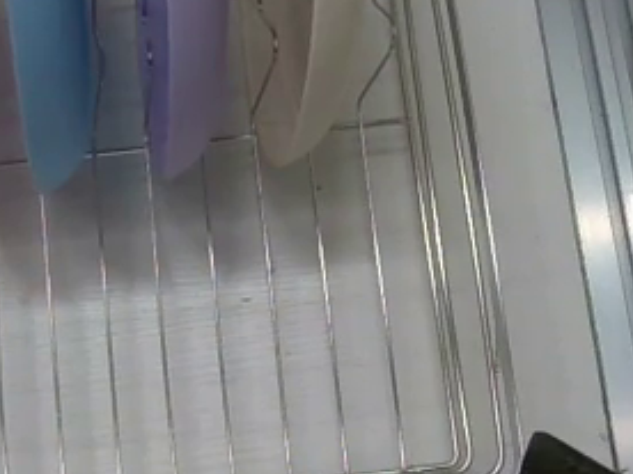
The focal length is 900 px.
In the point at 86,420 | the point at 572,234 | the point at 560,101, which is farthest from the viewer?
the point at 560,101

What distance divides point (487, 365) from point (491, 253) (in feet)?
0.21

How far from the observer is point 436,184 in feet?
1.74

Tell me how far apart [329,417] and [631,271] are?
0.20m

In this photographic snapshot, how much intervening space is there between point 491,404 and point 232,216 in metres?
0.18

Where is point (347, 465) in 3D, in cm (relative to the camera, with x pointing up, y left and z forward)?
(-12.6, -1.7, 48.2)

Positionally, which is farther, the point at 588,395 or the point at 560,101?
the point at 560,101

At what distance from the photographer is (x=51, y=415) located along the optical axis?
49.0cm

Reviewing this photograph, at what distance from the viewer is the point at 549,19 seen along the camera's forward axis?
1.897 ft

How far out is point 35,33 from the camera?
360 millimetres

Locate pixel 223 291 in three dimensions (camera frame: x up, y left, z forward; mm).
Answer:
(-32, 53, 510)

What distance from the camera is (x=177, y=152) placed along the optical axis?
1.354ft

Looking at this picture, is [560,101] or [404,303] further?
[560,101]

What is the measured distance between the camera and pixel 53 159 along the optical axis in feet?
1.32

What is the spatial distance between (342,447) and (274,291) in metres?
0.10

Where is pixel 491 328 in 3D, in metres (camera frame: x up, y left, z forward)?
(-0.052, -0.098, 0.505)

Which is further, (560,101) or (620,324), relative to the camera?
(560,101)

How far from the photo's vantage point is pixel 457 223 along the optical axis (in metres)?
0.52

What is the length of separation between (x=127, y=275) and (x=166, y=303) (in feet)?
0.09

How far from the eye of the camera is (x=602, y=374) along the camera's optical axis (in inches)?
19.85

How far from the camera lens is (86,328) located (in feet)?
1.65

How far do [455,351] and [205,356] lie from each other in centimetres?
14.0

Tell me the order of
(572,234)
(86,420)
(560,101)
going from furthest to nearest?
(560,101)
(572,234)
(86,420)
